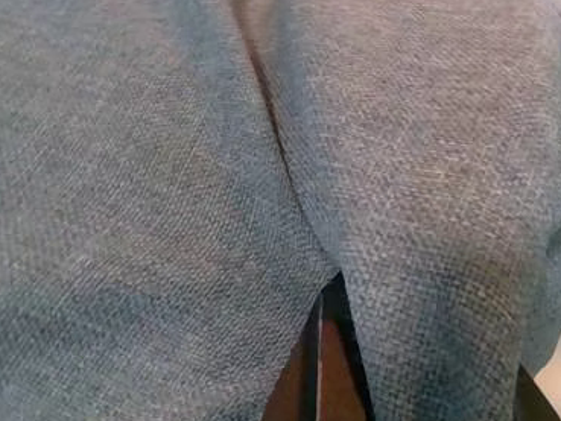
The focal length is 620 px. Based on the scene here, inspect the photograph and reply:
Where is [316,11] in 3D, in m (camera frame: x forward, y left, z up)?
(0.126, -0.008, 0.041)

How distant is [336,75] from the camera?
10.7 cm

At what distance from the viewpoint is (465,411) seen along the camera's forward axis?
6.7 cm

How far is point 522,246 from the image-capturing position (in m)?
0.075

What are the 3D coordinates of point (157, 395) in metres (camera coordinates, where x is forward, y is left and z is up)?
(0.097, 0.019, -0.028)

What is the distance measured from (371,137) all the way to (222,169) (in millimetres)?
36

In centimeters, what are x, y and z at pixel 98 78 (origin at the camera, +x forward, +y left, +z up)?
(12.7, 3.6, 2.7)

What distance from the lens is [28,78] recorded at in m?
0.123

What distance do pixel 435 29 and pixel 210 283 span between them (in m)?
0.064

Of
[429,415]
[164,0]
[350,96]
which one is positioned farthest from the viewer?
[164,0]

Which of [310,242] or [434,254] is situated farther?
[310,242]

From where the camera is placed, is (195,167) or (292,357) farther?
(195,167)

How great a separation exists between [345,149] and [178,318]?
0.130 ft

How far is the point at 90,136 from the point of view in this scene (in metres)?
0.117

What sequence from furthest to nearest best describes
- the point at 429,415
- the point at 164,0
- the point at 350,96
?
the point at 164,0 → the point at 350,96 → the point at 429,415

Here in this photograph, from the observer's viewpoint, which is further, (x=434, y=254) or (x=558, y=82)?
(x=558, y=82)

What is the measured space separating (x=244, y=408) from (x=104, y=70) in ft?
0.242

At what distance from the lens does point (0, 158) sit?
10.9 centimetres

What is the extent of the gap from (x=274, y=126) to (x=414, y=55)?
30 mm

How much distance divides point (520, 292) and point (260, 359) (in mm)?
48

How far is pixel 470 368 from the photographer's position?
0.068 m

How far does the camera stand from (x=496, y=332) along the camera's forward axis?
0.069 metres

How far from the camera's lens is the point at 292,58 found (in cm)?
11.9
